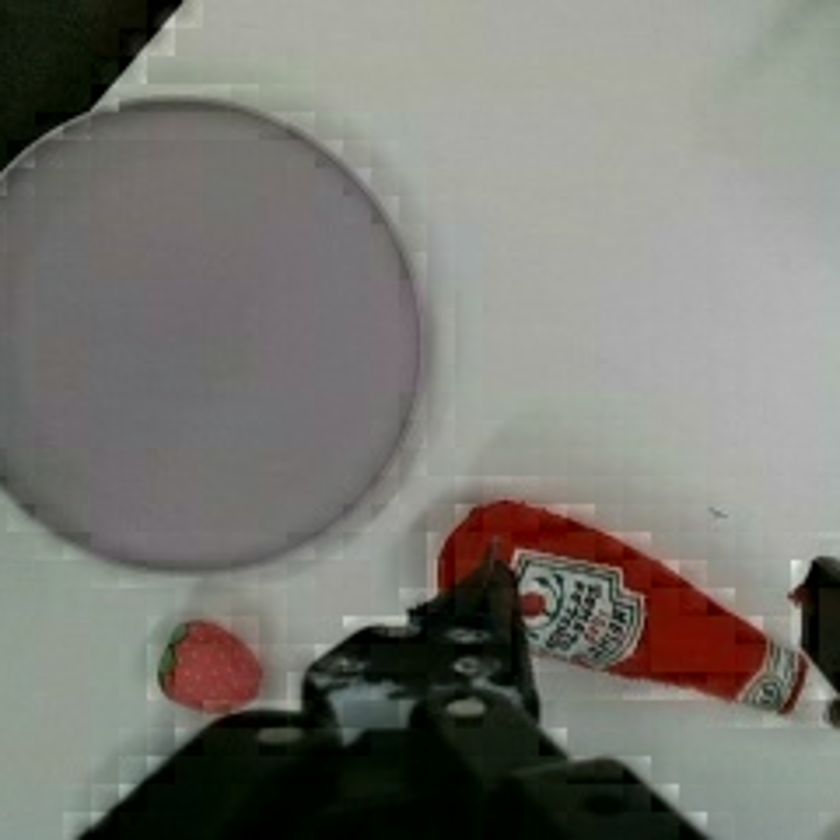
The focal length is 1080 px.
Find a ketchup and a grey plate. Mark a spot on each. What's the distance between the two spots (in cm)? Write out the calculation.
Ketchup: at (617, 617), depth ≈ 54.1 cm
Grey plate: at (183, 334), depth ≈ 55.2 cm
Gap across the image ≈ 26.2 cm
Depth gap = 55.2 − 54.1 = 1.1 cm
Straight-line distance = √(gap across the image² + depth gap²) = √(26.2² + 1.1²) = 26.2 cm
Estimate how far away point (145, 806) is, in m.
0.093
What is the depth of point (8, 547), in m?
0.572
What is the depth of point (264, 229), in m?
0.554
